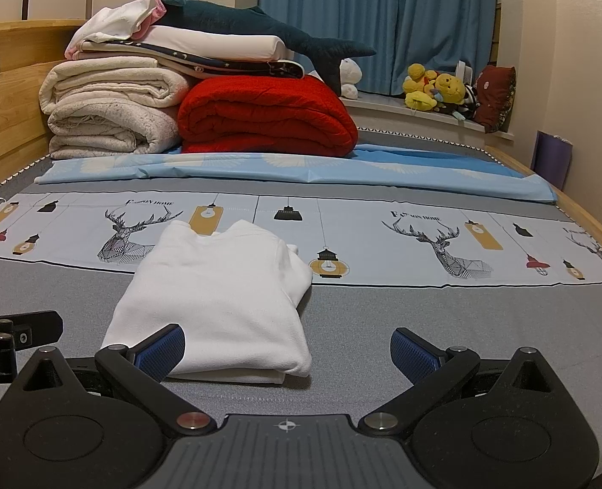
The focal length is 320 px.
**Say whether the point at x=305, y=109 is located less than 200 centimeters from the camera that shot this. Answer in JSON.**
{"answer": true}

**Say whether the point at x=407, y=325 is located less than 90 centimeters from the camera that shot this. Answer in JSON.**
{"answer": true}

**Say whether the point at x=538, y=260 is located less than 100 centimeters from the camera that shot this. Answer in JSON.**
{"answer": true}

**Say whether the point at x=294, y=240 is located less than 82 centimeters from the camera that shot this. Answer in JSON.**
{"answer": true}

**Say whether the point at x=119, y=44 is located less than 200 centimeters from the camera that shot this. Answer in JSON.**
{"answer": true}

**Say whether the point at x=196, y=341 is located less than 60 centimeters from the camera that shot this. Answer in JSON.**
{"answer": true}

